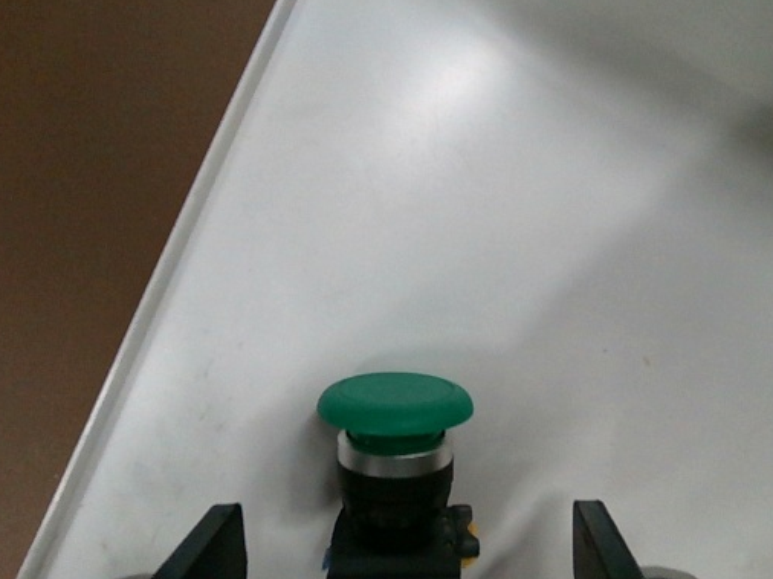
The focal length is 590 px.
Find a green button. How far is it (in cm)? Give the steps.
Position in the image: (391, 413)
Edges: (320, 414), (471, 414)
Size in the image = 471 - 320 = 151 px
Real size ≈ 3.5 cm
Depth = focal length * real size / size in the image = 590 * 3.5 / 151 = 13.7 cm
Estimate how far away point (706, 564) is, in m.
0.177
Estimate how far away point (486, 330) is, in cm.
16.8
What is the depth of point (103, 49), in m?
0.163
